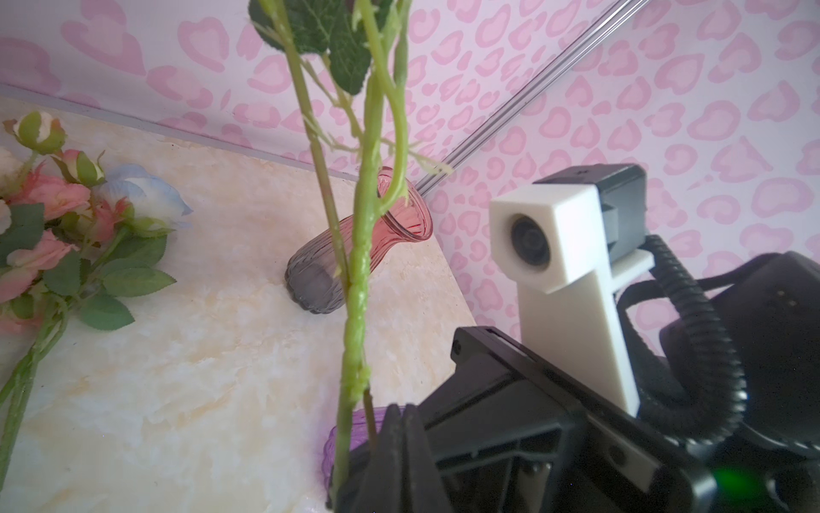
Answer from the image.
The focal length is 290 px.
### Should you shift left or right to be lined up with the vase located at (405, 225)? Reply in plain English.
Pretty sure it's right.

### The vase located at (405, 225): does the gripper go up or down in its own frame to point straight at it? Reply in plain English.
Shift down.

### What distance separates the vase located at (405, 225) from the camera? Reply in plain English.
About 34.1cm from the camera.

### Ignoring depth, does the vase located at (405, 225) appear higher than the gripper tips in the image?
Yes.

